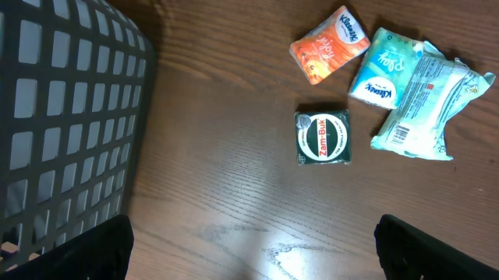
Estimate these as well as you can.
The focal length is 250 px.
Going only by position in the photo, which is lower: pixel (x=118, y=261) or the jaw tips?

pixel (x=118, y=261)

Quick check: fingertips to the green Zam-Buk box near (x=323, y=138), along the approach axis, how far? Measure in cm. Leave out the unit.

19.5

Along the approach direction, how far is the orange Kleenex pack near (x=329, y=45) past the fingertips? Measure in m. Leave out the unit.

0.216

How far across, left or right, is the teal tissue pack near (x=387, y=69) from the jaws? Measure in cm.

right by 14.4

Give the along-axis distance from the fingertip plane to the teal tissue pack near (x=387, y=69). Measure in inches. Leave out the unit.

8.0

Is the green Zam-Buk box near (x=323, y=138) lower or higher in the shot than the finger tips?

higher

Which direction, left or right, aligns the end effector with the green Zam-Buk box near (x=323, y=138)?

right

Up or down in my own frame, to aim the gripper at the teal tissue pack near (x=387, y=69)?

up

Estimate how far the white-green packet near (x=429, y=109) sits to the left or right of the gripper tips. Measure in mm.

right by 183

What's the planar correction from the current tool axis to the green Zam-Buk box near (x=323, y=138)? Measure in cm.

right by 8.3, then down by 5.5

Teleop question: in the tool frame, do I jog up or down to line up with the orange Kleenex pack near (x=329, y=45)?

up

